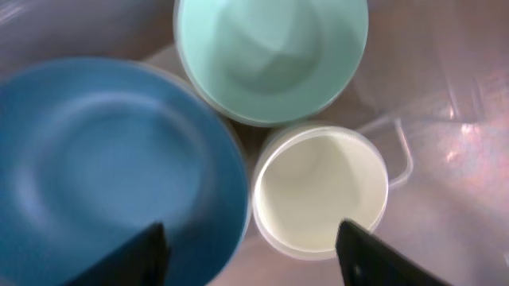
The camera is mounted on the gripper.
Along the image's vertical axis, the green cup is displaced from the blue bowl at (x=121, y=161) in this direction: up.
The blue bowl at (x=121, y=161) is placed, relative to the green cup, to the left in this shot.
